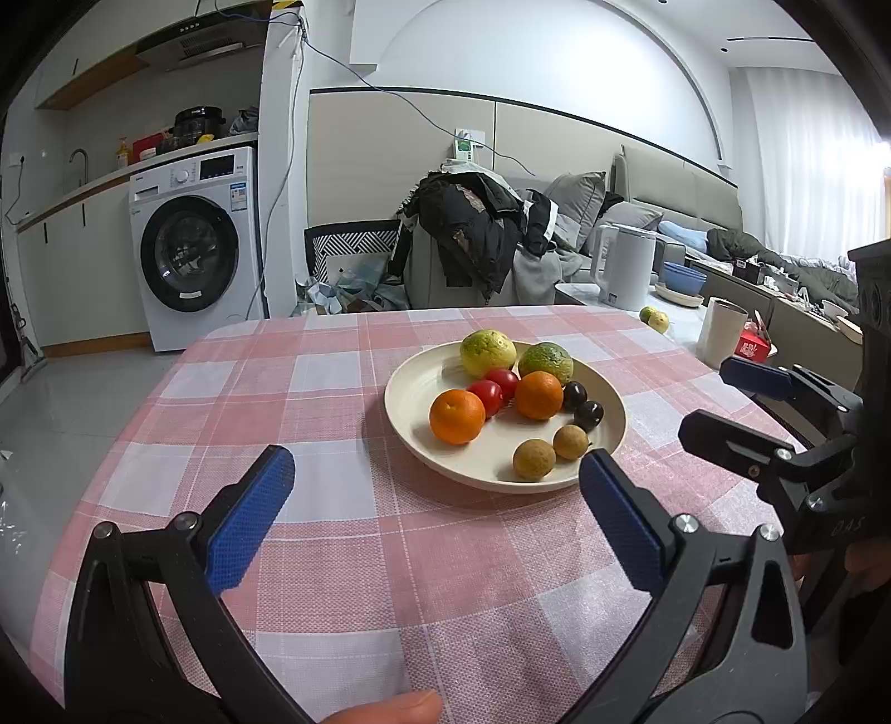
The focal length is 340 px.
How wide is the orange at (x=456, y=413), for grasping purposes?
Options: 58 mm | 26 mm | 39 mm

39 mm

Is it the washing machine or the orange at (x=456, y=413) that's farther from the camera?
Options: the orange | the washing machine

the washing machine

